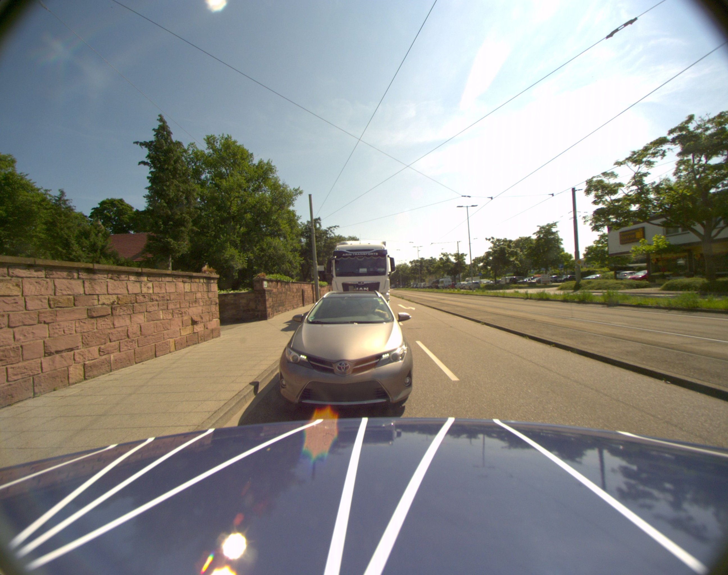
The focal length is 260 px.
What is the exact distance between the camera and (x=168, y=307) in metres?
6.11

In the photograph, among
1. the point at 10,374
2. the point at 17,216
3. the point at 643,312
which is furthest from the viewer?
the point at 17,216

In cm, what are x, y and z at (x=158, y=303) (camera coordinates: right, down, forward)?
(-468, 29, 579)

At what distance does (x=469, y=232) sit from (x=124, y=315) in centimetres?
3013

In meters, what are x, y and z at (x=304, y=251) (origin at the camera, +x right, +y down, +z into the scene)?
(-8.74, -5.56, 36.52)

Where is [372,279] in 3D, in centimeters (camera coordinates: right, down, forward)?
(31, -46, 1059)

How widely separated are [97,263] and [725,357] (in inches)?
1238

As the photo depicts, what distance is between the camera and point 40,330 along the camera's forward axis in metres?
3.67

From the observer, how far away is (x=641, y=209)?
18328 millimetres

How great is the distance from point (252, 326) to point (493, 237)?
45809 millimetres

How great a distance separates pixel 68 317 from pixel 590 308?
17.3 meters

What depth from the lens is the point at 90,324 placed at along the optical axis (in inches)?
170

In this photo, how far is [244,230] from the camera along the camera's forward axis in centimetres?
3460

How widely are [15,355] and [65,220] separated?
33.9 m

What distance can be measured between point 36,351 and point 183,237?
12.4m

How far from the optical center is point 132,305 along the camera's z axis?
203 inches

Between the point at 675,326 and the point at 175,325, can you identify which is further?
the point at 675,326

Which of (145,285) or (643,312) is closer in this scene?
(145,285)

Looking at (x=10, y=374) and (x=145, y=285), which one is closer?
(x=10, y=374)

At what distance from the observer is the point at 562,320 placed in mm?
9634

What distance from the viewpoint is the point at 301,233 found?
43029mm

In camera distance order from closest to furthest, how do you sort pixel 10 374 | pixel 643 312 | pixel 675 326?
1. pixel 10 374
2. pixel 675 326
3. pixel 643 312

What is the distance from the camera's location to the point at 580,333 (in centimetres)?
743
